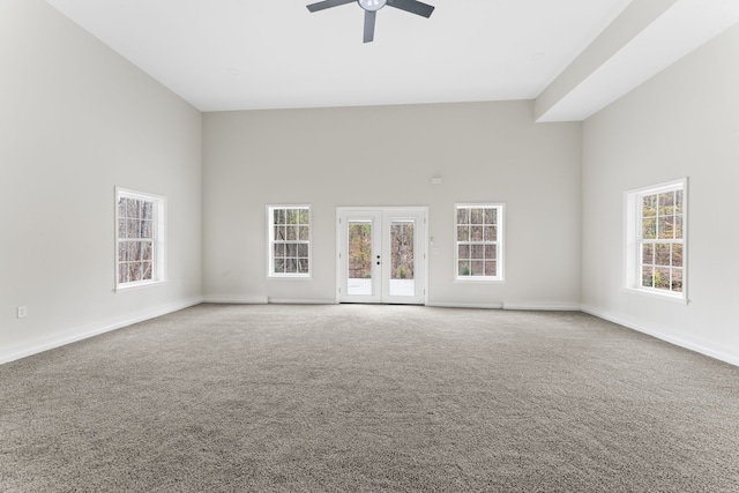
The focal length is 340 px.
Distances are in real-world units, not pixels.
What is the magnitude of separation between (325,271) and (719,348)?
538 cm

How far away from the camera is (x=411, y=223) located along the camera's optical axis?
6.51 metres

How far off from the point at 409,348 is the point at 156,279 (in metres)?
4.32

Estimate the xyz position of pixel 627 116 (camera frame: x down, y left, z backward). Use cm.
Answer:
(-186, -367, -490)

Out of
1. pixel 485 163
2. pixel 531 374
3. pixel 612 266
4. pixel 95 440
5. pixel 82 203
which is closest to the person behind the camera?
pixel 95 440

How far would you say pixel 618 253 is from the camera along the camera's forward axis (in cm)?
515

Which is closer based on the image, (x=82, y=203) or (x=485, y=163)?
(x=82, y=203)

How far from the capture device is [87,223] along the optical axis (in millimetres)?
4184

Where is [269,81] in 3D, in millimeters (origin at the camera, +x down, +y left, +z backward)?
(-2589, 1566, -5406)

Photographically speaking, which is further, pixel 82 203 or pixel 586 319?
pixel 586 319

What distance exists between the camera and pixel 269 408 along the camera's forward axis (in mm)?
2363

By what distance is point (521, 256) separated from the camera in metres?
6.18

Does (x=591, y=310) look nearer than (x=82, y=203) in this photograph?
No

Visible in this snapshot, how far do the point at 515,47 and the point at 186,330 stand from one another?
5.64 meters

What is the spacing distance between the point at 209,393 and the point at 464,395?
1.93 m

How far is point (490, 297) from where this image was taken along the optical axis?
246 inches

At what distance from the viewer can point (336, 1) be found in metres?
3.29

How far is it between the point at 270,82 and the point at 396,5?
2.83 meters

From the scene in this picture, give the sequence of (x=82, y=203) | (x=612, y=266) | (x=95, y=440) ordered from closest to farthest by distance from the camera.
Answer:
(x=95, y=440) < (x=82, y=203) < (x=612, y=266)

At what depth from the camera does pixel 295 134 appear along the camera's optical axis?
6.52 metres

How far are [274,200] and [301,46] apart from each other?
2876 mm

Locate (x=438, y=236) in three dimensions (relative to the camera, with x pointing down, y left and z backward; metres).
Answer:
(-0.19, -1.27, -6.35)

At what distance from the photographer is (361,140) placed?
6.42m
